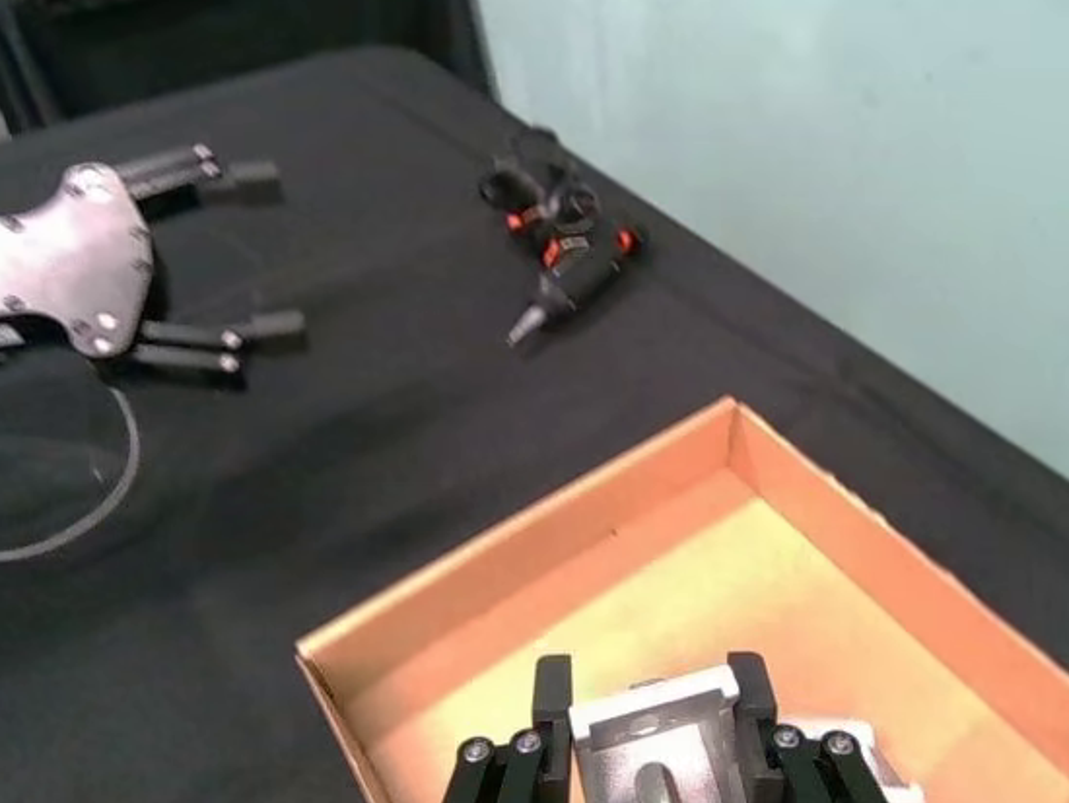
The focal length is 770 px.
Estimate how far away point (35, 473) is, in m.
0.356
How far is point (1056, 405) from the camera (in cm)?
63.0
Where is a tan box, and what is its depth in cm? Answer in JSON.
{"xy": [708, 545], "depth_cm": 32.8}
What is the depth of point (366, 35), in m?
1.045
